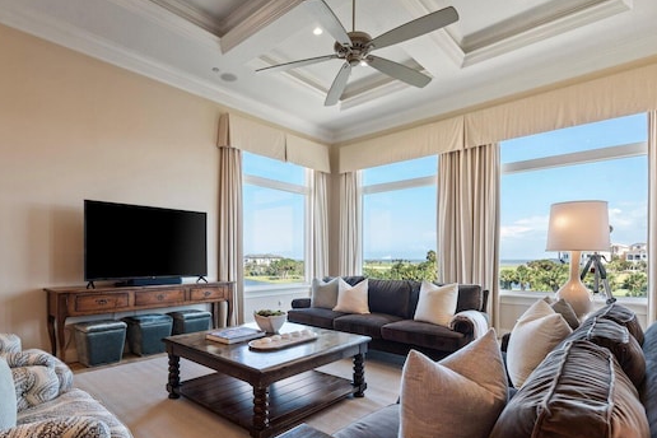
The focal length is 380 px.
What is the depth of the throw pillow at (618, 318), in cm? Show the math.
Endpoints: (582, 322), (643, 342)
True size ≈ 29.8 cm
Apparent size = sqrt((643 - 582)^2 + (342 - 322)^2) = 64 px
Distance from the camera = focal length * true size / apparent size = 380 * 29.8 / 64 = 176.9 cm
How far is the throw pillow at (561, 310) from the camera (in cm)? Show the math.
Endpoints: (547, 296), (578, 327)
True size ≈ 27.0 cm
Apparent size = sqrt((578 - 547)^2 + (327 - 296)^2) = 44 px
Distance from the camera = focal length * true size / apparent size = 380 * 27.0 / 44 = 233.2 cm
